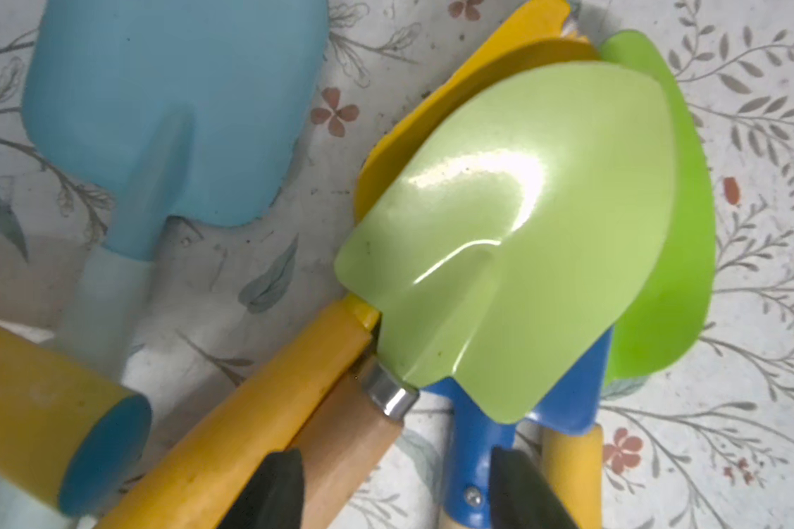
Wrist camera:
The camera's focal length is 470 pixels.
What's the planar correction from the current tool axis to the light blue shovel located at x=182, y=54, in mm? Digits only. Use signs: + is left and down.
=> (57, -64)
Estimate the sideways and vertical offset of the pale green shovel located at x=511, y=237 from the gripper's line of sight. Answer in mm. Digits only. Count left and down as positive.
=> (-34, -23)
If the end effector travels 60 millimetres straight along where it's pointed, does it stop short of the light blue shovel located at x=182, y=54? (Y/N)
=> Y
How far does the TCP still need to travel forward to reach the level of the pale green shovel located at x=511, y=237, in mm? Digits only.
=> 49
